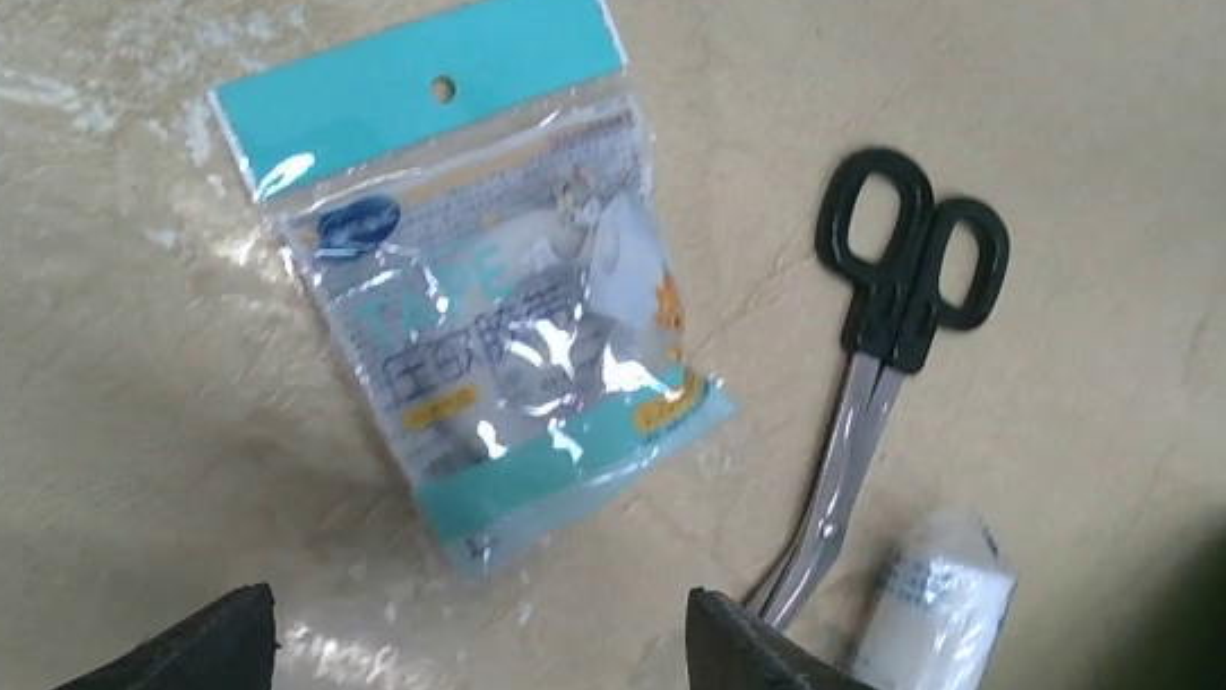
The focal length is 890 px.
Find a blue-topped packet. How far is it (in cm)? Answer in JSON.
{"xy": [449, 168], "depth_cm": 16.4}
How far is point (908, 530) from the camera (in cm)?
23.9
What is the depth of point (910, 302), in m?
0.22
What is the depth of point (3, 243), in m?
0.14
